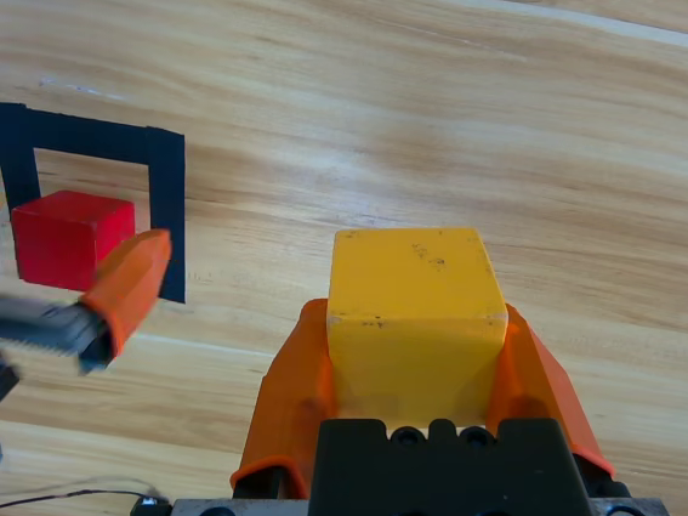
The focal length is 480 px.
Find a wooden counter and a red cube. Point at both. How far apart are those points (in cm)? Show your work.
Wooden counter: at (546, 134), depth ≈ 24.8 cm
Red cube: at (67, 237), depth ≈ 23.6 cm
Gap across the image ≈ 25.0 cm
Depth gap = 24.8 − 23.6 = 1.2 cm
Distance = √(gap across the image² + depth gap²) = √(25.0² + 1.2²) = 25.0 cm
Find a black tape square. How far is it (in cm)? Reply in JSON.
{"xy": [168, 194], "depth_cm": 26.6}
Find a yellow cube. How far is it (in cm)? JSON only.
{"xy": [415, 306], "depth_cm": 12.1}
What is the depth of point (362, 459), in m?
0.078
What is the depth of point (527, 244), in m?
0.275
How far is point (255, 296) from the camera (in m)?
0.292
